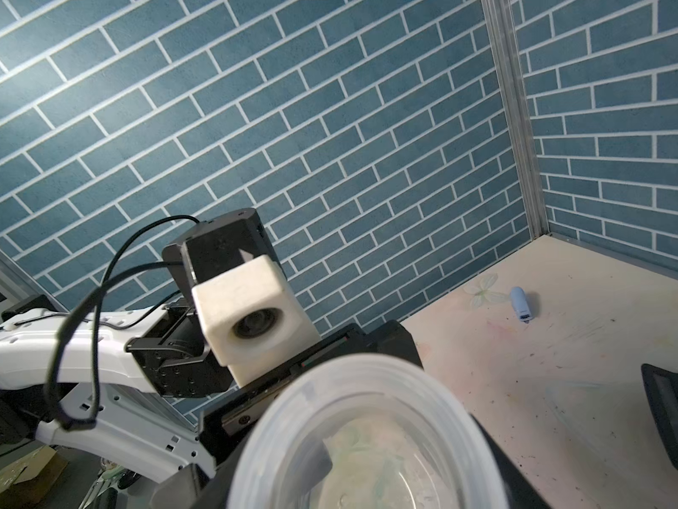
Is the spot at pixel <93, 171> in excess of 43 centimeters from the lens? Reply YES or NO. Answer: YES
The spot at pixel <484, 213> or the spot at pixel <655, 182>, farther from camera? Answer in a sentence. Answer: Ranking the spot at pixel <484, 213> and the spot at pixel <655, 182> by depth, the farther comes out as the spot at pixel <484, 213>.
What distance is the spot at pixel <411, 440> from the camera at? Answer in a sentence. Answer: The depth of the spot at pixel <411, 440> is 7.9 centimeters.
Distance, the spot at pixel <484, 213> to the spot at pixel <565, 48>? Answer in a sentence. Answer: Going straight from the spot at pixel <484, 213> to the spot at pixel <565, 48> covers 31.9 centimeters.
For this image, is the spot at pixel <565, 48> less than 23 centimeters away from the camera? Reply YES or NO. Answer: NO
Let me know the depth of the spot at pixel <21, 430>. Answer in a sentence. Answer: From the lens, the spot at pixel <21, 430> is about 31.3 centimeters away.
